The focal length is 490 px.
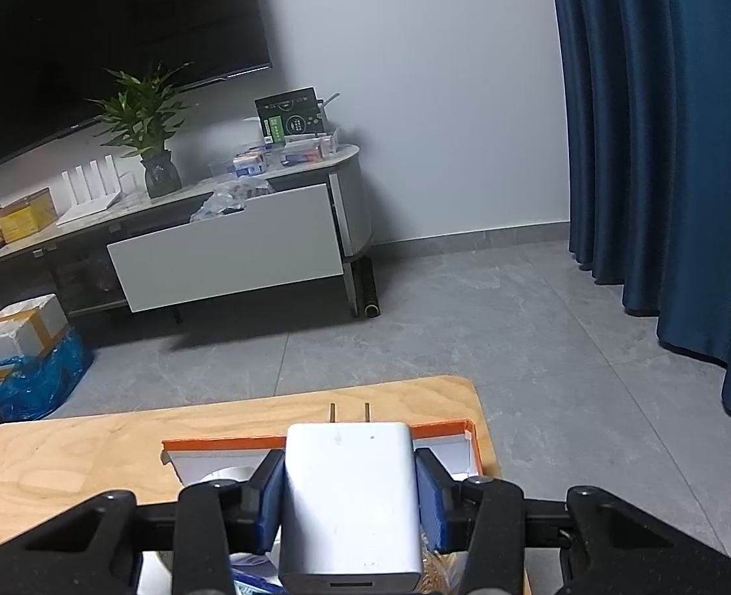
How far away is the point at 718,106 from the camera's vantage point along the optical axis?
0.747m

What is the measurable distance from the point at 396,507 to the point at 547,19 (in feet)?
5.706

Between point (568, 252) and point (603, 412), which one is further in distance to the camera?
point (568, 252)

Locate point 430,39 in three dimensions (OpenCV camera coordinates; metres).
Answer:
(0.216, -0.852, 1.432)

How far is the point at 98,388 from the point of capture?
1.278m

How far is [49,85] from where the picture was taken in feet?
4.351

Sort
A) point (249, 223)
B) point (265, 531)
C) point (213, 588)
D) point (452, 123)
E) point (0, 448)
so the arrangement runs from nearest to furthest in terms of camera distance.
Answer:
point (213, 588) < point (265, 531) < point (0, 448) < point (249, 223) < point (452, 123)

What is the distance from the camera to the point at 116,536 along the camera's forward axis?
67 mm

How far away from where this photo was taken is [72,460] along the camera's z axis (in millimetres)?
397

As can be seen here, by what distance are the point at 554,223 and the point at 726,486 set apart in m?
1.228

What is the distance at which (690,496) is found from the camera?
2.127 feet

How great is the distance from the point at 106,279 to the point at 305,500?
1551mm

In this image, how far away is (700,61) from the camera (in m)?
0.733

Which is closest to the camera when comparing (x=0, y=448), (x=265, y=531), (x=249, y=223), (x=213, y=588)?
(x=213, y=588)

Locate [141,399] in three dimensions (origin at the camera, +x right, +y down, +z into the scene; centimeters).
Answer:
(-60.7, 26.6, 119.7)

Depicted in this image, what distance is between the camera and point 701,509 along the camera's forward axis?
61.6 cm

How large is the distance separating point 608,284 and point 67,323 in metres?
1.714

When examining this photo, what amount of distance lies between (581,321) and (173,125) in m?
1.329

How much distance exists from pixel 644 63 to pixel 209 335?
4.758 ft

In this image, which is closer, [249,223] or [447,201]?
[249,223]

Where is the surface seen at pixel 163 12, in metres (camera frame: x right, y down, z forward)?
(-0.632, -0.937, 1.276)

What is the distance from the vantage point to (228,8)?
1298mm

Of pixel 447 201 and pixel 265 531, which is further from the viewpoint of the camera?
pixel 447 201
